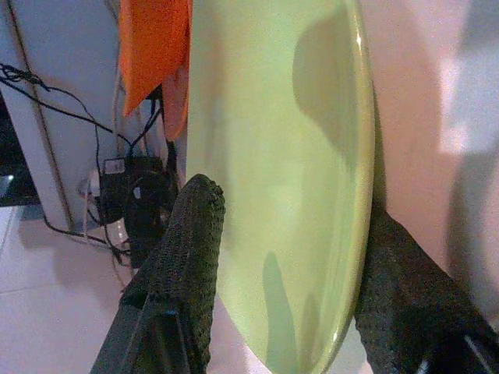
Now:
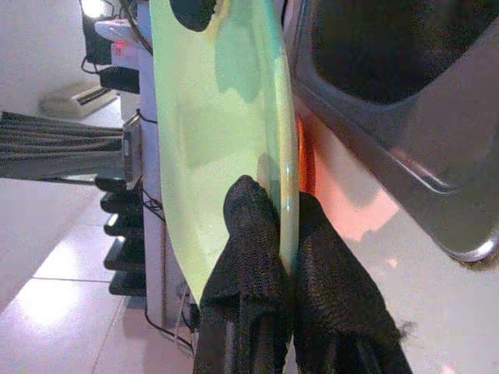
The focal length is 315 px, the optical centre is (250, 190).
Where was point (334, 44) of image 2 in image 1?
out of view
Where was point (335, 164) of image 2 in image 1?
out of view
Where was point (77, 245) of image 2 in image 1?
out of view
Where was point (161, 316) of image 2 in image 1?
[65, 220]
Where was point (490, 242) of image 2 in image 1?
out of view
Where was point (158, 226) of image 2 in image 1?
[27, 109]
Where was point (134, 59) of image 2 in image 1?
out of view
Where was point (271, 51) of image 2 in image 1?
moved
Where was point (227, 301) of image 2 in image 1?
on the gripper
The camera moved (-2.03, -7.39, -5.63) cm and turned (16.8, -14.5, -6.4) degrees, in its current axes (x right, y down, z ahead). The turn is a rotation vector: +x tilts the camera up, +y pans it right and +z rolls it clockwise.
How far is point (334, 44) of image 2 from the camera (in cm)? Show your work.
Match in image 1: out of view, so can't triangulate
Depth by eye ~ 37.6 cm
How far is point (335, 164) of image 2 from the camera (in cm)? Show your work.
Match in image 1: out of view, so can't triangulate
Depth by eye ~ 25.8 cm
